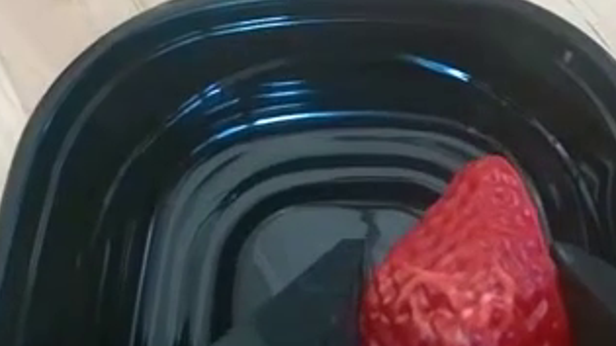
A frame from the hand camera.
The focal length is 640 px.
which one closer to camera, the tray located at <163, 106> or the strawberry located at <464, 307>?
The strawberry

What depth would a depth sensor at the camera report for the spot at <527, 57> (millimeters)?
About 161 mm

Estimate how far from the lens the spot at <487, 53> is. In millimeters, please.
About 165 mm

Distance, the spot at <270, 157> to the strawberry located at <464, 307> (millimeters)?
About 103 mm

what depth is the spot at <270, 157> at
In millimeters, please.
About 180 mm

Work out how far the spot at <343, 79> is from the camera's viewpoint. In millimeters, please.
About 175 mm

